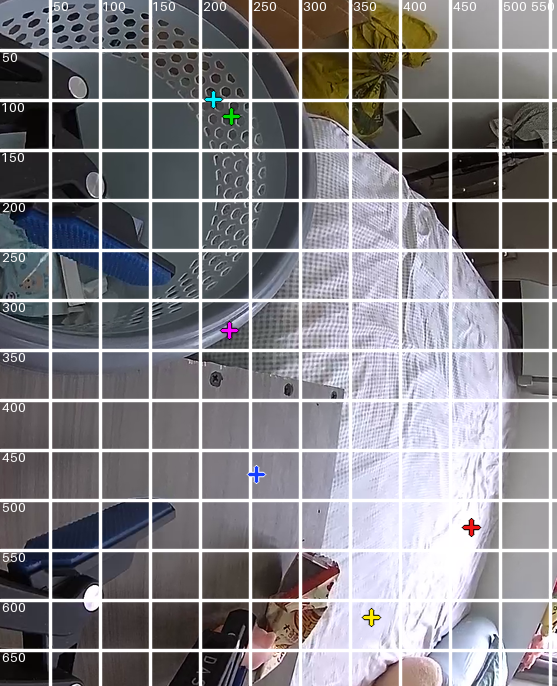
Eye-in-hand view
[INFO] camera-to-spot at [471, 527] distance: 36.6 inches
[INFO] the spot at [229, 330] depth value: 7.1 inches
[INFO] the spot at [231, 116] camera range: 9.6 inches
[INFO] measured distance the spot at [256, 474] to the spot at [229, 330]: 3.7 inches
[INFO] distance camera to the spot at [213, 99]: 9.4 inches
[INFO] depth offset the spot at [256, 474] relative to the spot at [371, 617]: -11.5 inches
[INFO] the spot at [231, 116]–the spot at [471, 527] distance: 47.6 inches
